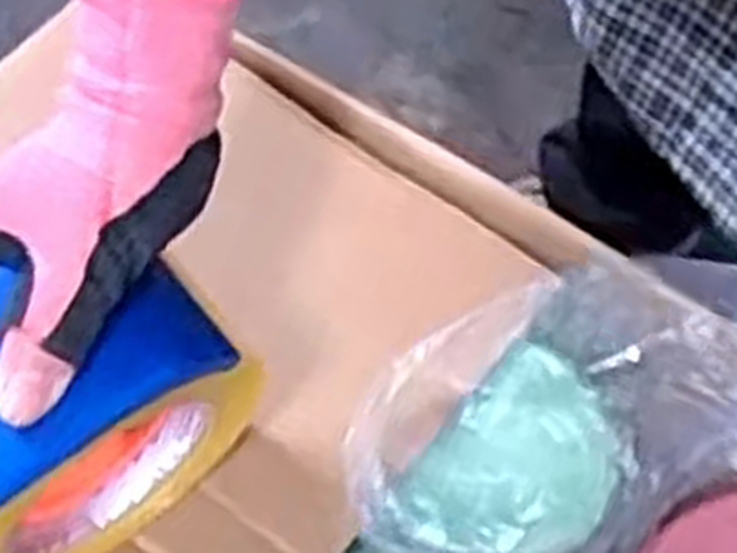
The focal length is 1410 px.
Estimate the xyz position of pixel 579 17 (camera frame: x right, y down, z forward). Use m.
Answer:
(0.110, -0.136, 0.753)

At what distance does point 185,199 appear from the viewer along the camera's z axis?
0.423 meters

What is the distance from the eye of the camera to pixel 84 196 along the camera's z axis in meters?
0.400

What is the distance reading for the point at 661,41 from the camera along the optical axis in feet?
2.386

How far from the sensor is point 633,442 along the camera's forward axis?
1.738ft

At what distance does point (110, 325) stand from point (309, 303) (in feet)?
0.612

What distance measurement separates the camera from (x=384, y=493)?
19.96 inches

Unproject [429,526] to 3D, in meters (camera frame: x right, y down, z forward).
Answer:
(0.022, 0.091, 0.513)

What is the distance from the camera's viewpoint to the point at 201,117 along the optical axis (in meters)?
0.422

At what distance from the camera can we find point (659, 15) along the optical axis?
0.719 m

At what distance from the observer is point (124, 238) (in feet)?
1.314

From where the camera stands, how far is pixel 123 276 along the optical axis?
0.401m

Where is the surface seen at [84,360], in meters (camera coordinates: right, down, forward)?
(-0.081, 0.024, 0.396)
